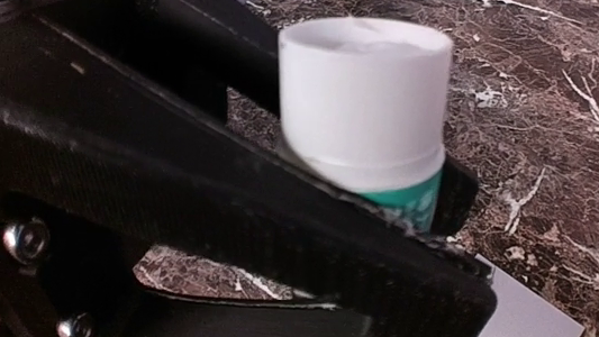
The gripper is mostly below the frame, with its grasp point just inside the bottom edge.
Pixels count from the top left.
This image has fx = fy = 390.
Q: Based on the wrist camera image, which vertical direction must the end effector shift to point directly at the white cap?

up

From this vantage point, how far off is the white cap?

4.3 centimeters

The gripper needs to line up with the white cap; what side-to-side move does that take?

0.2 centimeters to the right

